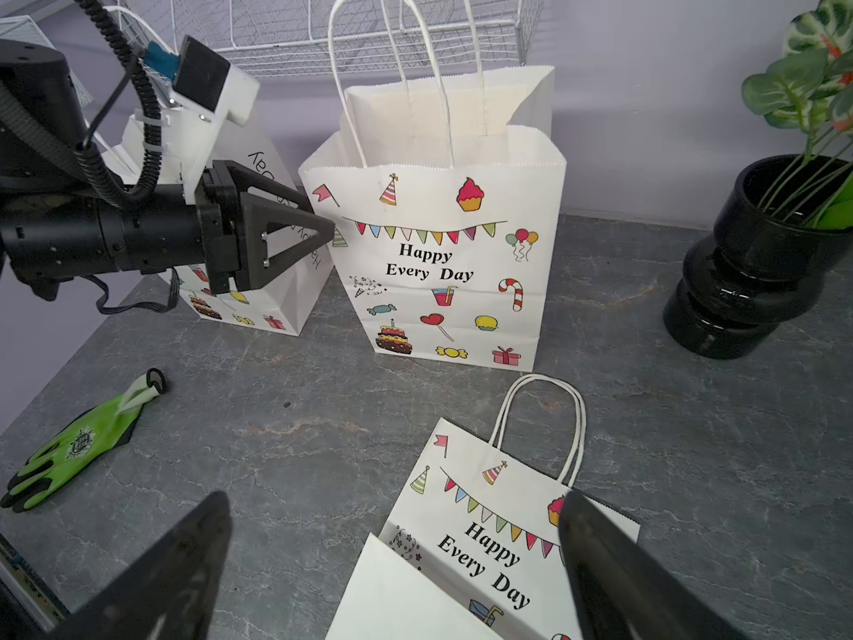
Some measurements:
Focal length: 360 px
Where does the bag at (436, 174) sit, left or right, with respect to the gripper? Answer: right
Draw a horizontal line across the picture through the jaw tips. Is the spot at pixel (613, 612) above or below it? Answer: below
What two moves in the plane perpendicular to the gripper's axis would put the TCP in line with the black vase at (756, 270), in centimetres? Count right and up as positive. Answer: (31.5, -2.2)
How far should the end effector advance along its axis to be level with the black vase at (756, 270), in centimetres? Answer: 23.4
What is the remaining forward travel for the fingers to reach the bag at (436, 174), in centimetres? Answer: 20.4
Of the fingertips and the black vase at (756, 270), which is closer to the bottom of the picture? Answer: the fingertips
